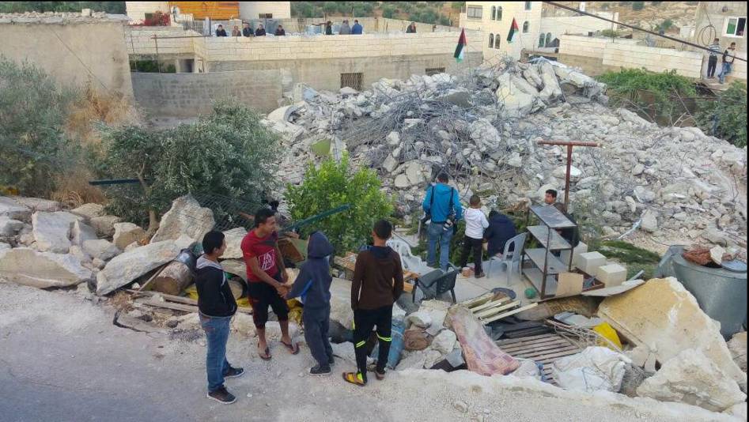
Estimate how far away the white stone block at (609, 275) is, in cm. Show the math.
Opposite edges: (595, 275), (627, 275)
True span ~ 39.5 cm
Span in pixels = 627 - 595 = 32 px
Focal length ~ 590 px
Depth = focal length * true span / span in pixels = 590 * 39.5 / 32 = 728.3 cm
